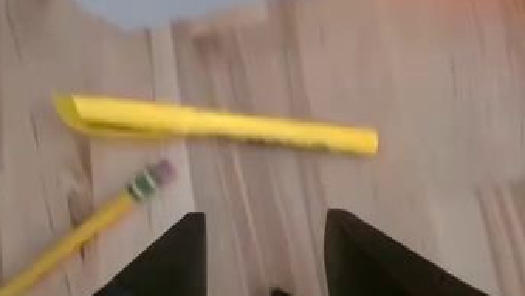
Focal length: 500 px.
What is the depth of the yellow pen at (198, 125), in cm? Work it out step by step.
Actual span ≈ 13.3 cm
Opposite edges: (59, 112), (377, 144)
Span in the image = √((377 - 59)² + (144 - 112)²) = 320 px
Distance = focal length × actual span / span in the image = 500 × 13.3 / 320 = 20.8 cm
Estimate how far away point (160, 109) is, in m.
0.210
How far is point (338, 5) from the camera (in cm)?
21.0
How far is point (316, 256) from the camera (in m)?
0.189
